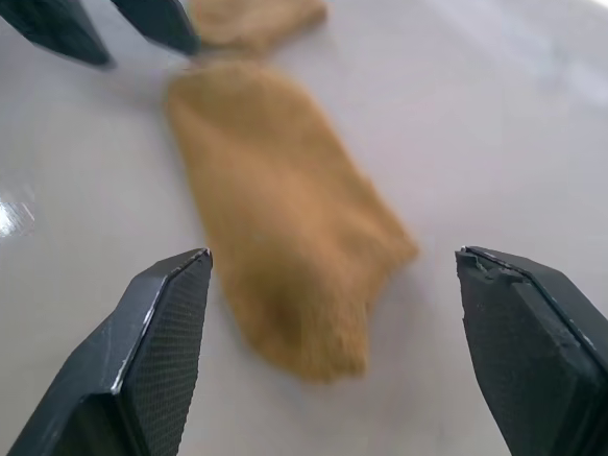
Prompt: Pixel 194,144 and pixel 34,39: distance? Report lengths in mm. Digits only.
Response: 82

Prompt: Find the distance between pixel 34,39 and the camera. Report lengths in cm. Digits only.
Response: 17.6

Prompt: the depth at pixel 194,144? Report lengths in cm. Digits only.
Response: 19.5

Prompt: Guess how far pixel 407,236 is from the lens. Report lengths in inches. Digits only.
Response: 7.0

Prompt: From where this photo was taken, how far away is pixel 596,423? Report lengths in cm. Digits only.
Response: 5.9

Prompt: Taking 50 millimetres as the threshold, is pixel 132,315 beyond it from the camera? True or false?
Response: True.

